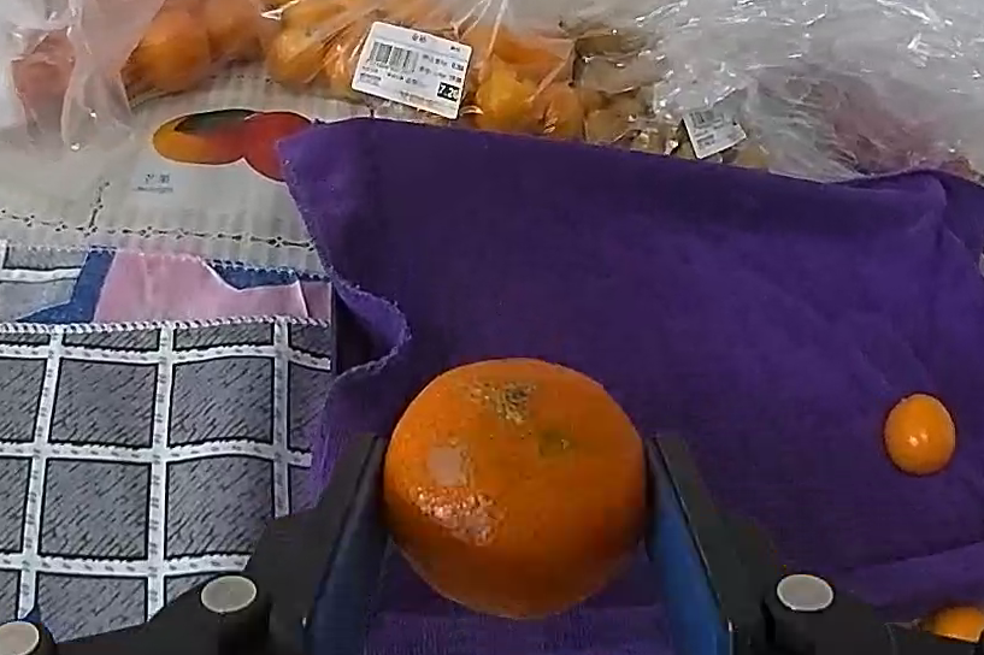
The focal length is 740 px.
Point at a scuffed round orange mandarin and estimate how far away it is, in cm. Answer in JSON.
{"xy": [516, 485], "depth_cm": 9.7}
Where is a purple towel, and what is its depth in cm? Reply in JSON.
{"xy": [684, 296], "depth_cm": 32.1}
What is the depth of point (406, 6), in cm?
34.7
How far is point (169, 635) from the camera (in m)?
0.065
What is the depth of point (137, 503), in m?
0.198
